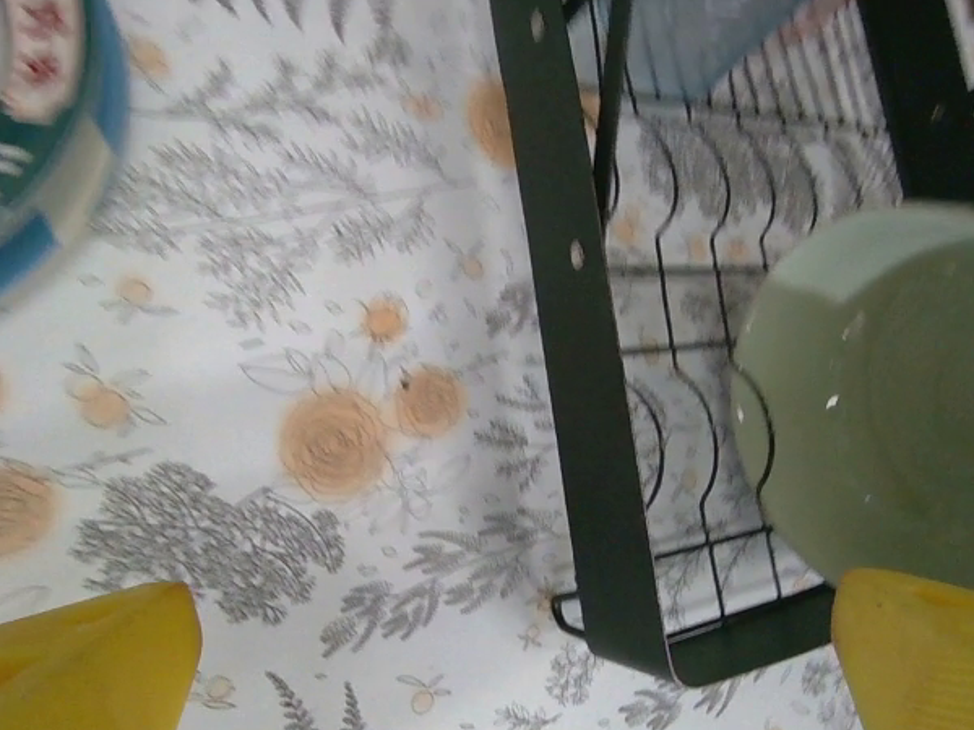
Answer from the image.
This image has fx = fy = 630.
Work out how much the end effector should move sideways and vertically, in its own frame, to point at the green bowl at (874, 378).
0.165 m to the right / 0.052 m down
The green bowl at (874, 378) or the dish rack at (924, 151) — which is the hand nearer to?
the green bowl
